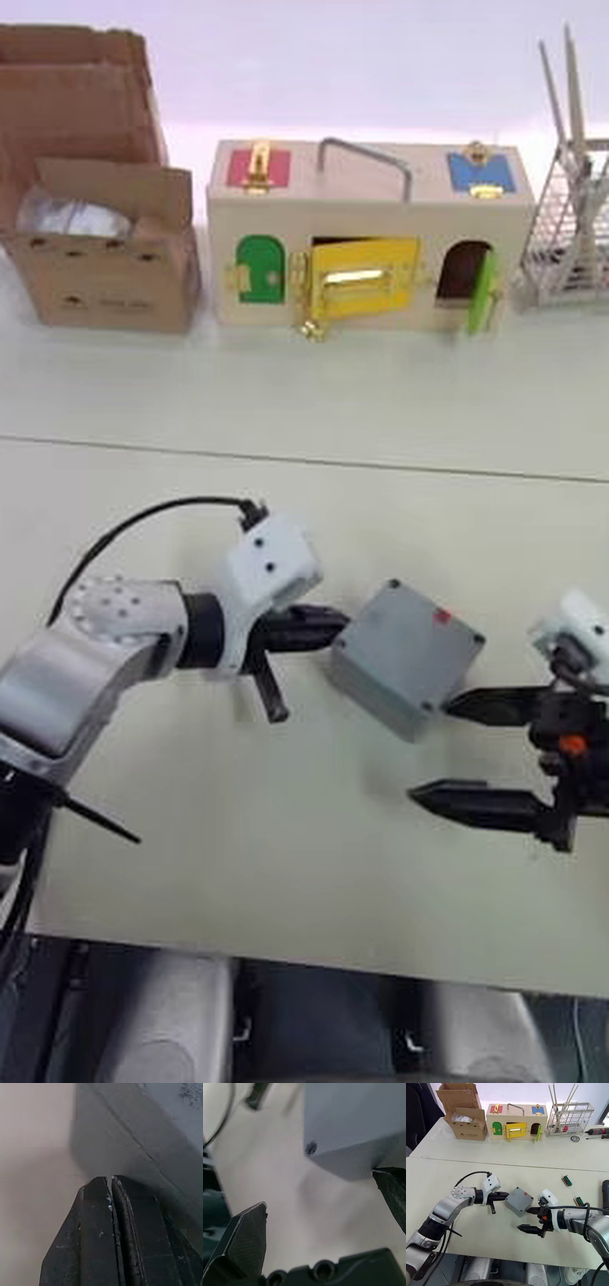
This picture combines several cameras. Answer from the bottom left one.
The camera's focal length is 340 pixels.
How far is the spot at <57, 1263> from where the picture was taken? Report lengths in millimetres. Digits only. 65
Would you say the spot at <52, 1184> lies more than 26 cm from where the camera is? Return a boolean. false
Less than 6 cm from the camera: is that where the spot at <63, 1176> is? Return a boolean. false
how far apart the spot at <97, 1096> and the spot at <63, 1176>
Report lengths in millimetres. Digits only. 38
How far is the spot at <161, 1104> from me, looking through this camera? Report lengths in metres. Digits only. 0.074
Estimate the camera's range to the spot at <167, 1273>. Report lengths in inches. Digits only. 2.5
